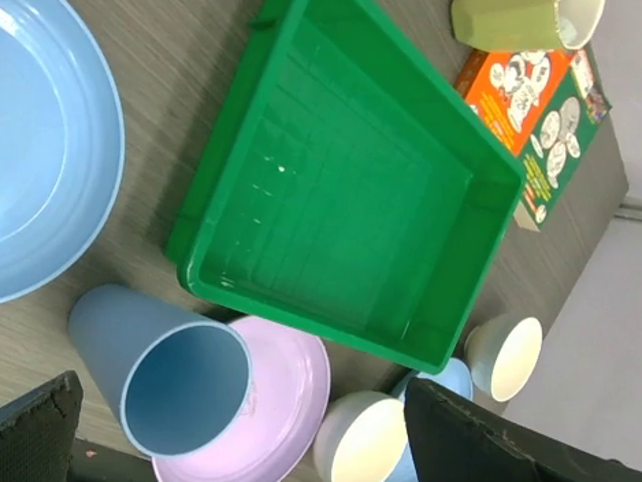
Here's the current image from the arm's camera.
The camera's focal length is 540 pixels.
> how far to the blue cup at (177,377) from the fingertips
About 0.232 metres straight-line.
